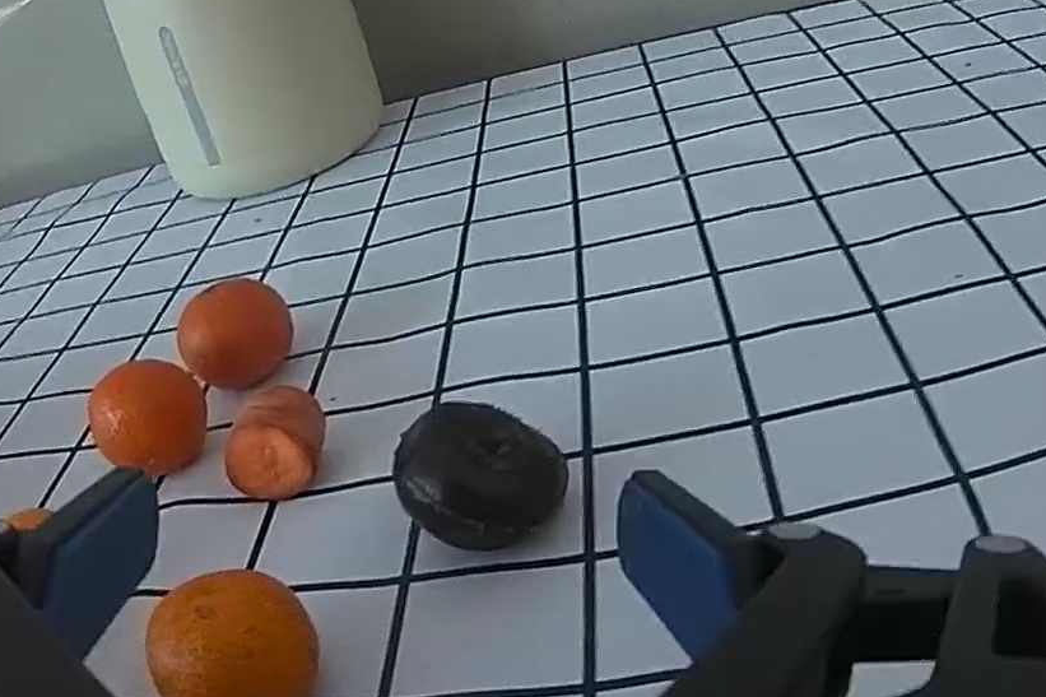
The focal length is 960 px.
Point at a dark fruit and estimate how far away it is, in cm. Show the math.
Pixel: (478, 475)
Edges: (404, 432), (549, 523)
Size in the image = √((549 - 404)² + (523 - 432)²) = 171 px
True size ≈ 4.3 cm
Distance = focal length × true size / size in the image = 960 × 4.3 / 171 = 24.1 cm
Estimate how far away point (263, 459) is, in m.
0.273
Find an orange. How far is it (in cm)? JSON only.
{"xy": [233, 647], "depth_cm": 19.2}
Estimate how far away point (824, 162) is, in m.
0.358
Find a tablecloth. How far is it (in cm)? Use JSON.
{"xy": [985, 263], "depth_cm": 26.4}
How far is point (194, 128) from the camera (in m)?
0.507
